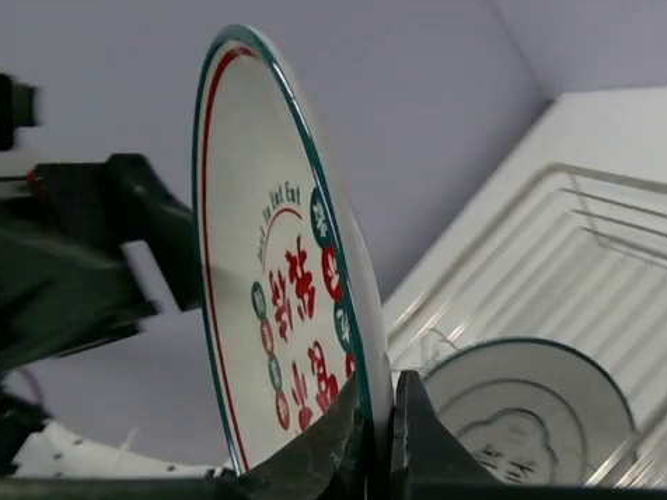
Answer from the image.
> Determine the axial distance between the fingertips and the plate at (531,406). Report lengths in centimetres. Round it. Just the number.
13
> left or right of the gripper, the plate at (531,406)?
right
